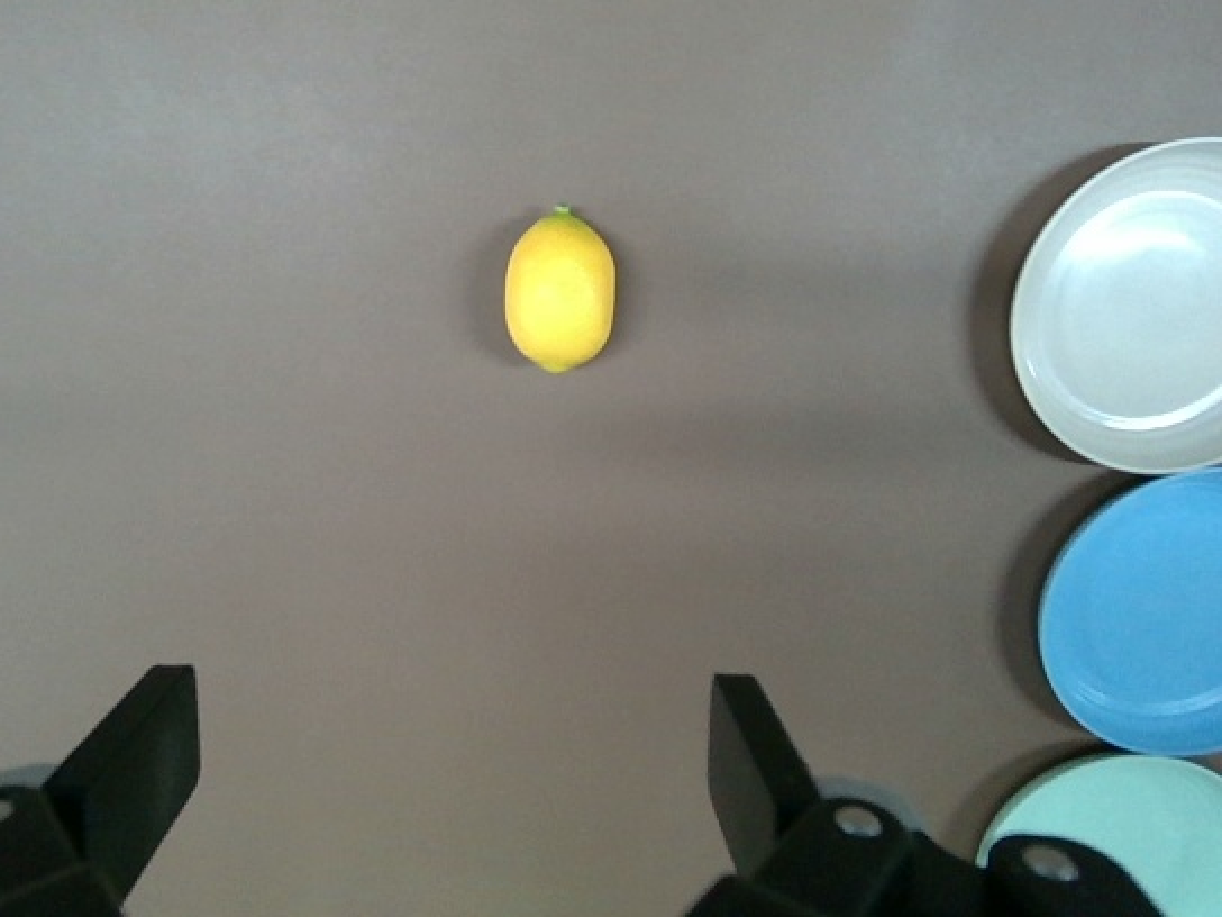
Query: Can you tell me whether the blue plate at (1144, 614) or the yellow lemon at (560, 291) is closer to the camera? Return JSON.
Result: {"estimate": "yellow lemon"}
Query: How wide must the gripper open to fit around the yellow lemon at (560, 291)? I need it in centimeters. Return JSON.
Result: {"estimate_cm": 6.2}
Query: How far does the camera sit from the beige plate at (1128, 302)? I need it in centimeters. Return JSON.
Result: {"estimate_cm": 52.2}
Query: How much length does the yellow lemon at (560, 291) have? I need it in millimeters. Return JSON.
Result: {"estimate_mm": 94}
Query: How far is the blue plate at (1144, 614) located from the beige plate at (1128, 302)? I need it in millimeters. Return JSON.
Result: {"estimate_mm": 209}
